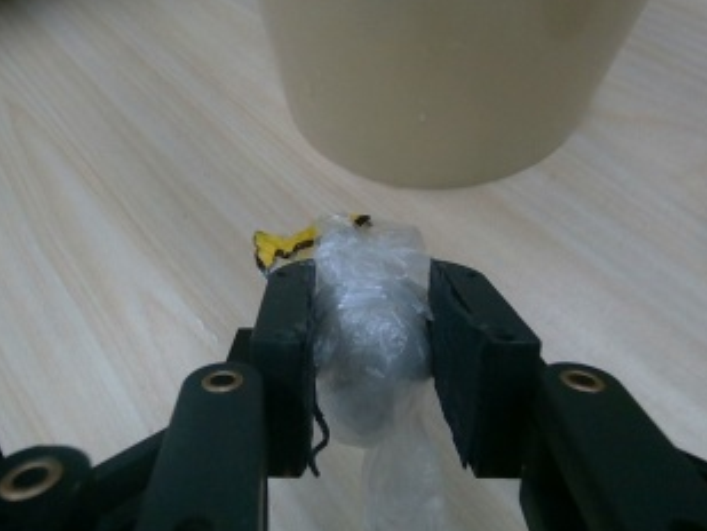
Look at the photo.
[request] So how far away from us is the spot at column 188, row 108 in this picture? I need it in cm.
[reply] 22.8
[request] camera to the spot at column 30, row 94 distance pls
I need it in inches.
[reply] 9.5
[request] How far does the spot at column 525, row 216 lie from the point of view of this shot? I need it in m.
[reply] 0.187
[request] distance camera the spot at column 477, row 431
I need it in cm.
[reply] 7.8
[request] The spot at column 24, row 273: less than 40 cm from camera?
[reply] Yes.
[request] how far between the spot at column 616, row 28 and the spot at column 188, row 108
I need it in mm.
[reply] 174
